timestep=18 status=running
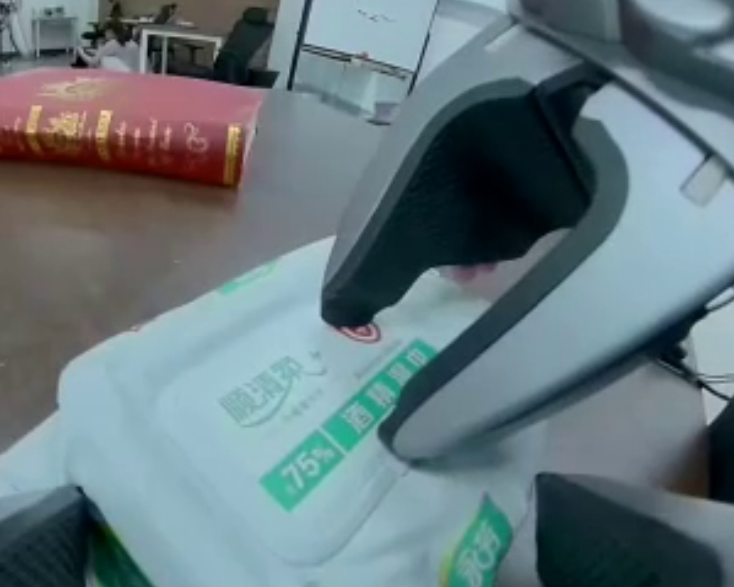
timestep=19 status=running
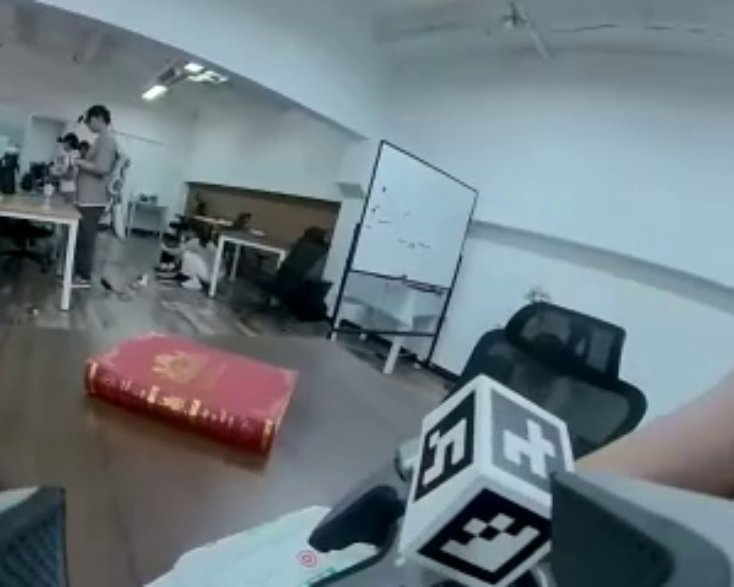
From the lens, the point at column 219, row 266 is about 391.5 cm away.
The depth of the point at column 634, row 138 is 247.3 cm.
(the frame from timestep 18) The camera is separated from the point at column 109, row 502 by 6.0 cm.
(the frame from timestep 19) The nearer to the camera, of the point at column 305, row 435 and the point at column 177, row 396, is the point at column 177, row 396.
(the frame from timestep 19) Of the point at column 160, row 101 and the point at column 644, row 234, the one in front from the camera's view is the point at column 644, row 234.
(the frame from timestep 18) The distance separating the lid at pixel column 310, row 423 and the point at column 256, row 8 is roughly 404.9 cm.
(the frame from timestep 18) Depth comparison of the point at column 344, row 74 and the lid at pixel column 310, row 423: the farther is the point at column 344, row 74.
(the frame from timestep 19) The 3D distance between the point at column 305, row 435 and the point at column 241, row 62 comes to 318.3 cm.
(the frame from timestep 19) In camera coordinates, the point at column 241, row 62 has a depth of 269.1 cm.
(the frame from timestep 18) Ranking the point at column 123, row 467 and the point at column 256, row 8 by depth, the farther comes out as the point at column 256, row 8.
